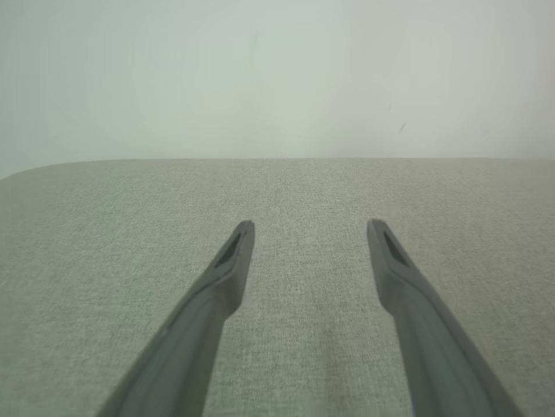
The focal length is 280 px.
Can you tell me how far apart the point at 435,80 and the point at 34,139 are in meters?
0.731

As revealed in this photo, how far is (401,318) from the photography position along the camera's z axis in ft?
0.235

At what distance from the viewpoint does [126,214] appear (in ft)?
0.872

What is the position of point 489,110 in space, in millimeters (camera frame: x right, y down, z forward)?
(420, -195, 514)

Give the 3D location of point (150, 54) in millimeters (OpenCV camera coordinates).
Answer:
(-201, -244, 470)

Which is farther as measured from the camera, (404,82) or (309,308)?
(404,82)

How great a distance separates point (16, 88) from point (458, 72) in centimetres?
75.8

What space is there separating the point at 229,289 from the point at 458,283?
0.571 ft

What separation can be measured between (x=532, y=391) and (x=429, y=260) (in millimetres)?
97

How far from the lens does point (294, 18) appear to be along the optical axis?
446 mm

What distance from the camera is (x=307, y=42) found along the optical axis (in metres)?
0.463

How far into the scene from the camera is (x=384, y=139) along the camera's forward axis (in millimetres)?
545

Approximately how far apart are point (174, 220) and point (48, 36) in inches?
16.84

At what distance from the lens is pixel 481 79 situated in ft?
1.591

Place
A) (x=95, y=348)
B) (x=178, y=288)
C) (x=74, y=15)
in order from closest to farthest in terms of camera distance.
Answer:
1. (x=95, y=348)
2. (x=178, y=288)
3. (x=74, y=15)

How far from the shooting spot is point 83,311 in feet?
0.589

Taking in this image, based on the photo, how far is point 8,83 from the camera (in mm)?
484

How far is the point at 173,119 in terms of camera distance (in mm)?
523

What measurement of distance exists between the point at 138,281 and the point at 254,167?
0.201 meters

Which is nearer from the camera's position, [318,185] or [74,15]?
[318,185]

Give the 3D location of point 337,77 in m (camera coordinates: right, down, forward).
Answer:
(0.106, -0.228, 0.489)

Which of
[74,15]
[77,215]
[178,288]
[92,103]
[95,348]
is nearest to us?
[95,348]
